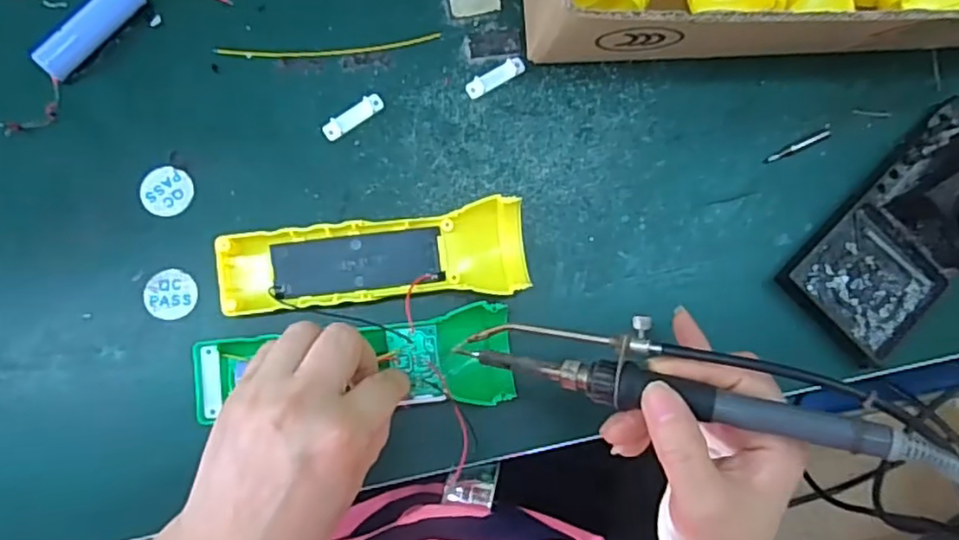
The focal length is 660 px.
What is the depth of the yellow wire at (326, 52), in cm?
38.3
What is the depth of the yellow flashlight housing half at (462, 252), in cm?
36.3
